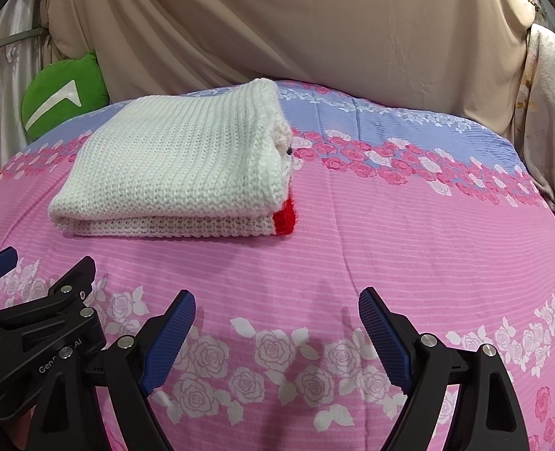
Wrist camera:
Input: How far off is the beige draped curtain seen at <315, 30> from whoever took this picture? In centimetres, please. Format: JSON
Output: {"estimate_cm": 36.9}
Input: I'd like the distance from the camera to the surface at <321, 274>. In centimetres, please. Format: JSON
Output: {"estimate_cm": 15.6}
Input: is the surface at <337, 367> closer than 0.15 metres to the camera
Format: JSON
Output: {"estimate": true}
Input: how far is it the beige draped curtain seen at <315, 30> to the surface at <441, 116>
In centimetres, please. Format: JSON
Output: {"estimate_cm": 33.4}
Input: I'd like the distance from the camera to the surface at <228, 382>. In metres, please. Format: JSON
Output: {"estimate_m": 0.103}
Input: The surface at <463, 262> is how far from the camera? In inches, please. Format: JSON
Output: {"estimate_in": 6.4}
